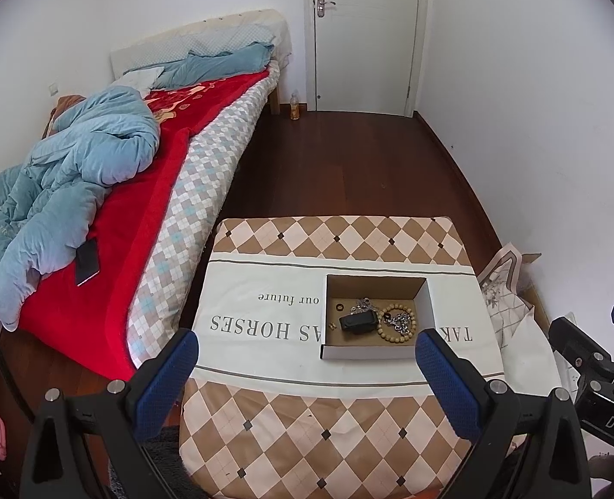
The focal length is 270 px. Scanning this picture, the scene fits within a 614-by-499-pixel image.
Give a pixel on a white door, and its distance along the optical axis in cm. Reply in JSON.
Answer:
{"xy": [364, 33], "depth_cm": 148.5}

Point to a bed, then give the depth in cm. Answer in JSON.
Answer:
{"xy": [140, 202], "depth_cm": 58.6}

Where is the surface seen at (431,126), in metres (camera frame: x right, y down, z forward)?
(0.964, -0.955, 1.737)

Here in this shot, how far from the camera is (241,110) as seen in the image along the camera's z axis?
3.340ft

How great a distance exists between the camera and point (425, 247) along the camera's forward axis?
1.788ft

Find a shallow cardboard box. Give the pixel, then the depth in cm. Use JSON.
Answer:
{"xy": [426, 306], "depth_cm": 40.4}

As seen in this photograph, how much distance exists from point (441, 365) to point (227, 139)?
956mm

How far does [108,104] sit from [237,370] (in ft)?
3.671

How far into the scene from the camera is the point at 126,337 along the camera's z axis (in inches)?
15.51

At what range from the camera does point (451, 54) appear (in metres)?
1.189

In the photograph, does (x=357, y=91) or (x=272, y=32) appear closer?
(x=272, y=32)

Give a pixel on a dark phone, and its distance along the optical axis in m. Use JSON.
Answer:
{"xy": [87, 261], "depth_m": 0.460}

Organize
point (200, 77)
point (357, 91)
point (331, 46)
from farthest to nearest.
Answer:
1. point (357, 91)
2. point (331, 46)
3. point (200, 77)

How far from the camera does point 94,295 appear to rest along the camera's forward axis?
1.337ft

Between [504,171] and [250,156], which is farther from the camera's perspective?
[250,156]

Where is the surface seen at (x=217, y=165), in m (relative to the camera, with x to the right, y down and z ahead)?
(-0.278, -0.260, 0.762)

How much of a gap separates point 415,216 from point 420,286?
0.913 meters

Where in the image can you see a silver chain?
(403, 321)

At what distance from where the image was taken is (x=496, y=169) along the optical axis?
3.309 ft

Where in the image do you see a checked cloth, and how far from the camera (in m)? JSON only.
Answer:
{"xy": [303, 426], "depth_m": 0.332}

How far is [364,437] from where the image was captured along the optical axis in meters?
0.318

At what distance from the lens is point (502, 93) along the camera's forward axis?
83.1 cm

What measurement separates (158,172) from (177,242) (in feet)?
0.883
